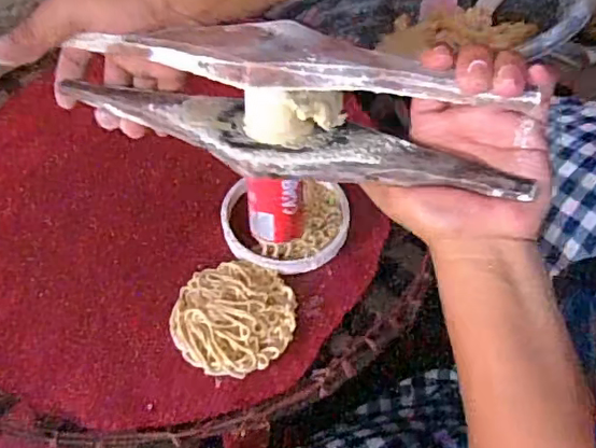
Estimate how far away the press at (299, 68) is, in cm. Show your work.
Edges: (64, 43), (539, 92)
Real size ≈ 25.9 cm
Apparent size = √((539 - 64)² + (92 - 43)²) = 478 px
Focal length ≈ 610 px
Depth = focal length · real size / apparent size = 610 · 25.9 / 478 = 33.1 cm
